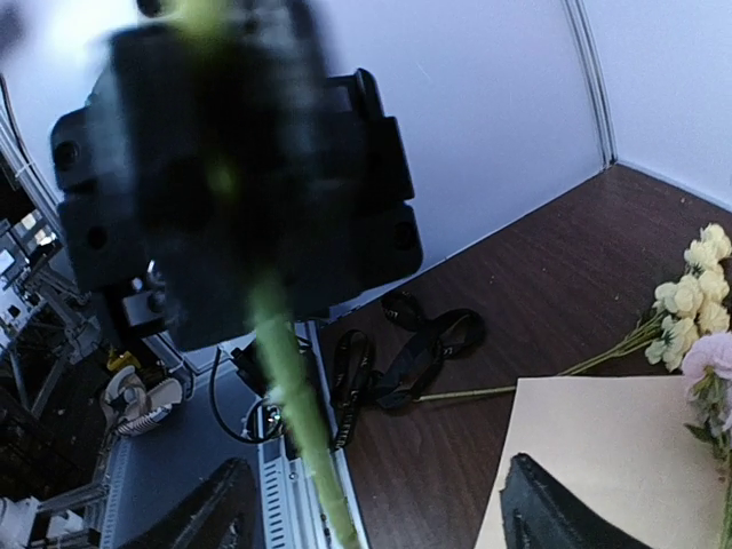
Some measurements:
Need depth of the spot at pixel (595,136) from the camera. Answer: 72.3 centimetres
Please identify which of the black ribbon located at (418,349) and the spot at pixel (566,407) is nearest the camera. Answer: the spot at pixel (566,407)
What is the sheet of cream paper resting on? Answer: The cream paper is resting on a dark brown wooden-looking surface.
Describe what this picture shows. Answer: A robot's wrist camera looks past a blurred green stem and dark gripper parts toward a brown tabletop with a black ribbon, artificial-looking flowers and a sheet of paper, with metal framing and clutter to the left.
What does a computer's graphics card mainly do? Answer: It processes and produces the images shown on the screen.
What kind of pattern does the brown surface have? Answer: A wood-grain pattern
Need the closer of the spot at pixel (683,246) and the spot at pixel (706,353) to the camera. Answer: the spot at pixel (706,353)
